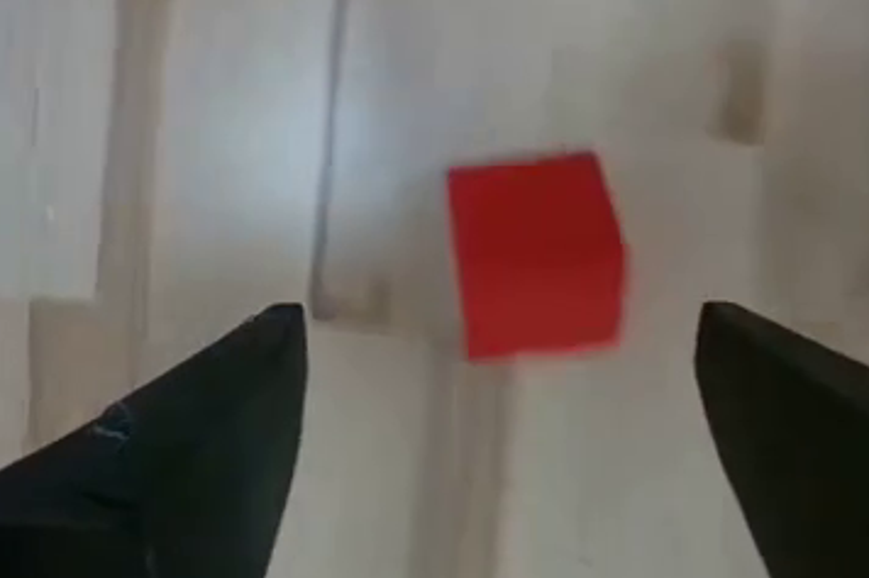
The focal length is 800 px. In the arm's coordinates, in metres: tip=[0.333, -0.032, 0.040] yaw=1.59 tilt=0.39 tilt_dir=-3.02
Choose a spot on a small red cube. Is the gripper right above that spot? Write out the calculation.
Small red cube: pixel (533, 254)
Going straight down, the gripper lands at: (512, 315)
Offset right in the picture ≈ 0.003 m
Offset up in the picture ≈ 0.012 m
Picture right, in the arm's axes = (cos(yaw), sin(yaw)) = (cos(1.59), sin(1.59)) = (-0.019, 1.000)
Picture up, in the arm's axes = (-sin(yaw), cos(yaw)) = (-1.000, -0.019)
Move = offset right * picture right + offset up * picture up = 0.003 * (-0.019, 1.000) + 0.012 * (-1.000, -0.019) = (-0.012, 0.003) m
Goal = tip + move = (0.333, -0.032) + (-0.012, 0.003) = (0.321, -0.029) m
Distance to move = sqrt((-0.012)^2 + 0.003^2) = 0.012 m
Lined up (within 0.02 m)? 0.012 < 0.02, so yes
